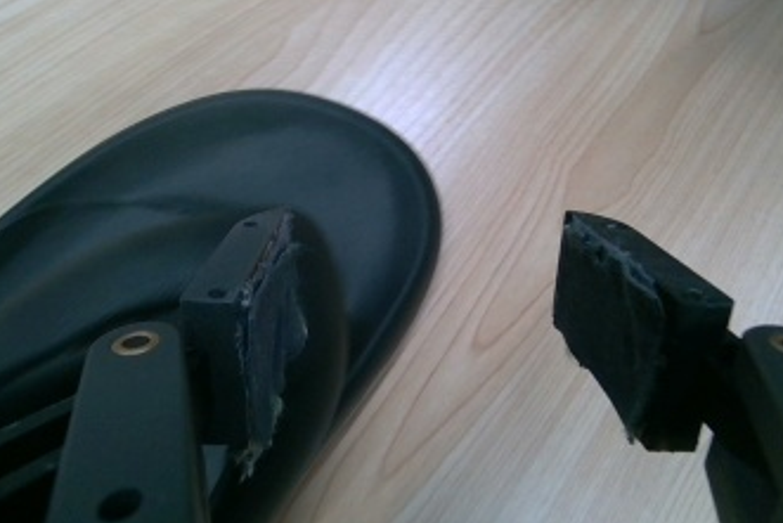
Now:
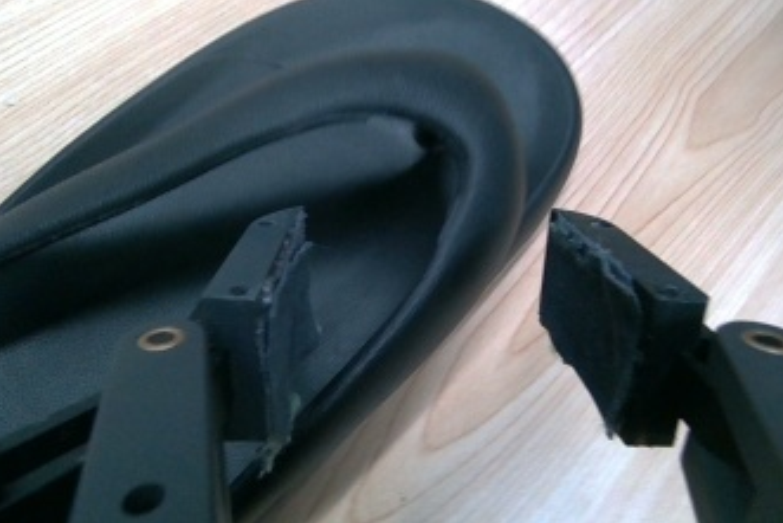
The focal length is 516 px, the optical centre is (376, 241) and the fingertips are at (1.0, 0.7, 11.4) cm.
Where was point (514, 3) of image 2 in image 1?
[377, 88]
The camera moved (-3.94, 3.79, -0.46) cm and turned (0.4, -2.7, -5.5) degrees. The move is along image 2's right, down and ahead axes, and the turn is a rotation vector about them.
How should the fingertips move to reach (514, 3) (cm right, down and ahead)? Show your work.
In image 1: (377, 88)
Lens distortion: small
Without the rotation = (377, 88) rotated by (-0.4, 2.7, 5.5) degrees = (416, 94)
Shift in x = 416 - 514 = -98 px
Pixels from centre = 416 - 376 = 40 px
Depth = (focal length * move right - pixels from centre * move ahead) / shift = (516 * (-3.94) - 40 * (-0.46)) / (-98) = (-2033.04 - (-18.4)) / (-98) = -2014.64 / (-98) = 20.6 cm
Right of the camera = (x - centre x) * depth / focal length = (514 - 376) * 20.6 / 516 = 5.5 cm
Down from the camera = (y - centre y) * depth / focal length = (3 - 241) * 20.6 / 516 = -9.5 cm
Offset = (right, down, depth) - fingertips = (5.5, -9.5, 20.6) - (1.0, 0.7, 11.4) = (4.5, -10.2, 9.2) cm
If I closed now, would that point be between the fingertips? no
